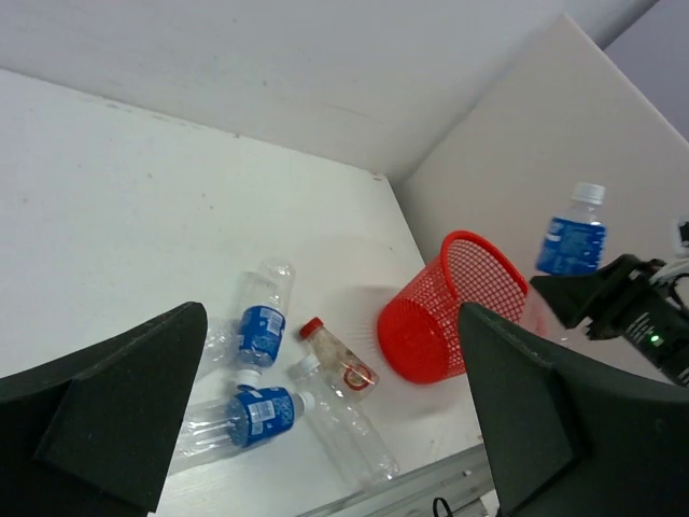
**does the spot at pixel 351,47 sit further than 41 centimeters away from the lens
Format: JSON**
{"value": true}

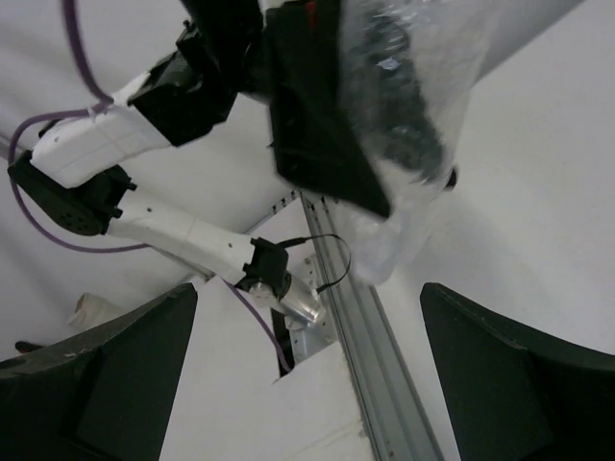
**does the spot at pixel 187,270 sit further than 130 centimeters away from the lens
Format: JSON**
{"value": false}

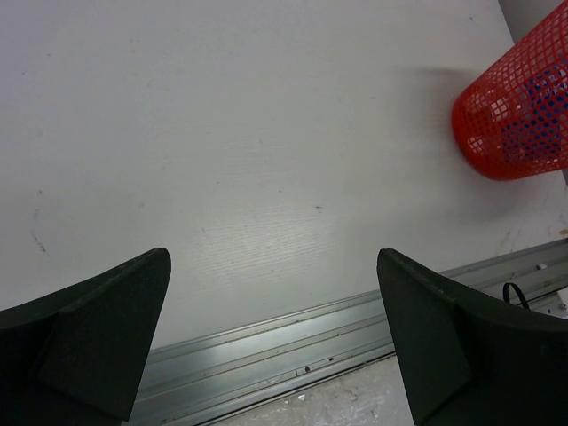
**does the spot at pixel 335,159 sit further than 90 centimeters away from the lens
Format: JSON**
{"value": false}

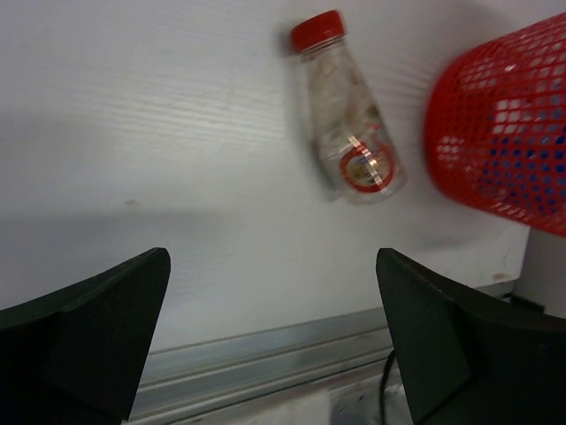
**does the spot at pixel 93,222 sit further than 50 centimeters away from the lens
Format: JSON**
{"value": false}

